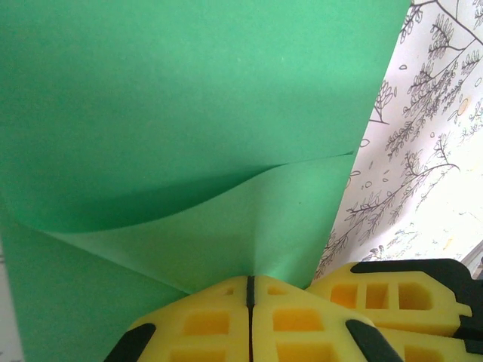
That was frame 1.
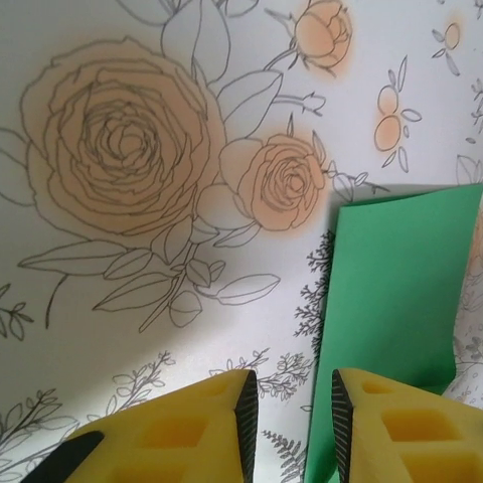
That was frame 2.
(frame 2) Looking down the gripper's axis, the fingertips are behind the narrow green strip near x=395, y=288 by 0.06 m.
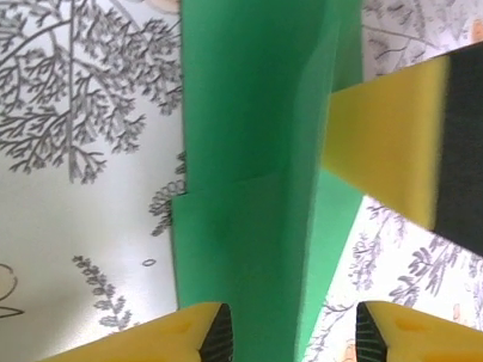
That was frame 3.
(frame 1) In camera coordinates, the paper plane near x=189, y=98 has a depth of 0.06 m.
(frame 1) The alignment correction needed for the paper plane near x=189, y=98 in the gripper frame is 0.01 m to the left and 0.06 m up.
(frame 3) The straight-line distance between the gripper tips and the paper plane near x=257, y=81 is 0.07 m.
